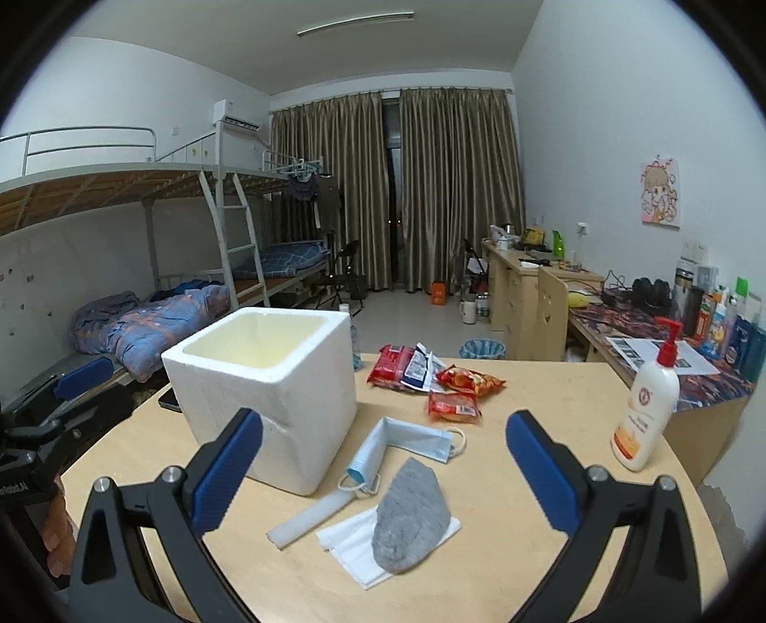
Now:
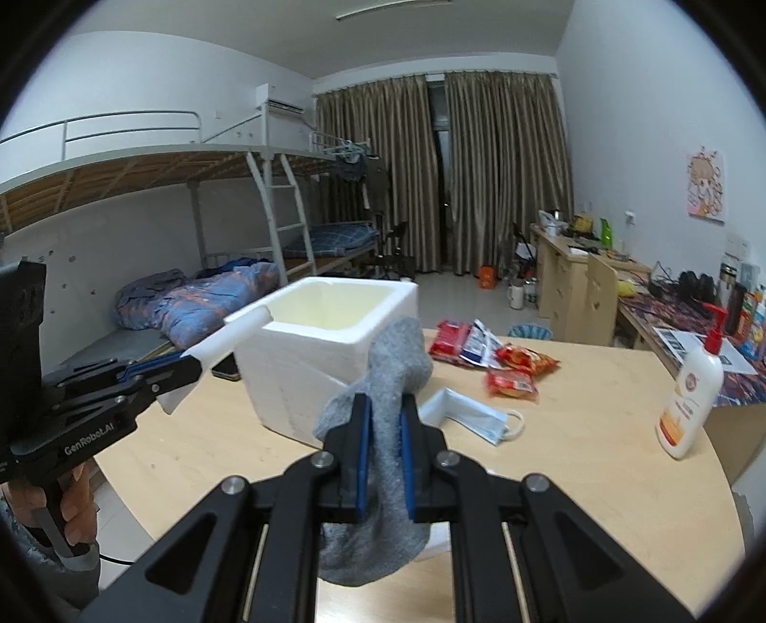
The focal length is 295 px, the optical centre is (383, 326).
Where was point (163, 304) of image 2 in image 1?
[116, 328]
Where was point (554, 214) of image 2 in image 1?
[506, 229]
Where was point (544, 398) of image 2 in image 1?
[488, 420]
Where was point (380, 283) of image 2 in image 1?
[315, 313]
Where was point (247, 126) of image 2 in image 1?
[203, 144]
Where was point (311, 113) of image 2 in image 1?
[266, 131]
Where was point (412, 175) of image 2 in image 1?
[364, 193]
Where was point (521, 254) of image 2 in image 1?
[472, 269]
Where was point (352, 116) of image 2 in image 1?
[306, 134]
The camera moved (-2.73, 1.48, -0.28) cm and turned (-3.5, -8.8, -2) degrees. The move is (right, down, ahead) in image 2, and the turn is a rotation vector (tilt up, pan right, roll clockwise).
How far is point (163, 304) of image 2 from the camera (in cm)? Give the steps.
In image 1: (116, 328)
Lens distortion: too large to triangulate
Estimated depth ≈ 125.1 cm
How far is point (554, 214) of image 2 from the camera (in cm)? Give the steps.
In image 1: (506, 229)
Lens distortion: too large to triangulate
Estimated depth ≈ 262.8 cm
